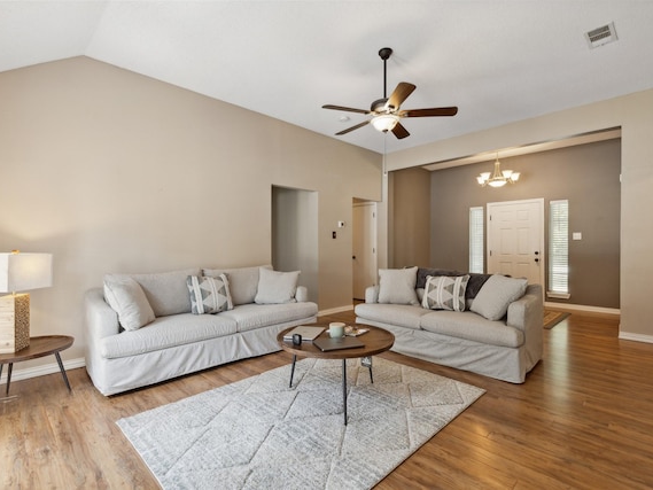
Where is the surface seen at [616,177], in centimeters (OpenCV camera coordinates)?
(472, -110, 547)

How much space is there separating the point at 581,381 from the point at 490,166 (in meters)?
4.98

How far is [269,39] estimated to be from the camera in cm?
291

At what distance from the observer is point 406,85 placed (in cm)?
263

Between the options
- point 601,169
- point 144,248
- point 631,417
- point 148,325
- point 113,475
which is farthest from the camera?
point 601,169

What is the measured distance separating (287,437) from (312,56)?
10.4 feet

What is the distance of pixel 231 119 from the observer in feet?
14.1

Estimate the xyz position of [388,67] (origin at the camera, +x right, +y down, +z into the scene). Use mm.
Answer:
(619, -1779, 3343)

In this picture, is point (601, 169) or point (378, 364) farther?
point (601, 169)

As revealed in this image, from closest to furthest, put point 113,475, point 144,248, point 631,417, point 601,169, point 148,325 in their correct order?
point 113,475 → point 631,417 → point 148,325 → point 144,248 → point 601,169

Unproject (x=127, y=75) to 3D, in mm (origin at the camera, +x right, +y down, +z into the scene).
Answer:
(-2071, -1773, 3464)

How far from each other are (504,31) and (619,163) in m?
4.22

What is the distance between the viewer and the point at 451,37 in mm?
2872

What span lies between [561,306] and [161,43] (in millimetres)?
7106

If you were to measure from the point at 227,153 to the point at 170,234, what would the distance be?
1.28 meters

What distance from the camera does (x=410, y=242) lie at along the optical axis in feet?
23.4

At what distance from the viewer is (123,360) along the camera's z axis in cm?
260

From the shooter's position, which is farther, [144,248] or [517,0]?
[144,248]

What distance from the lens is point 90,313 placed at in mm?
2793

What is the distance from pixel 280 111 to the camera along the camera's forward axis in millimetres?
4545

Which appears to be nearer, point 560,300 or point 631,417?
point 631,417

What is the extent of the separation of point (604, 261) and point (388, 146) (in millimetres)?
4103

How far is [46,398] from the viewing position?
254 centimetres
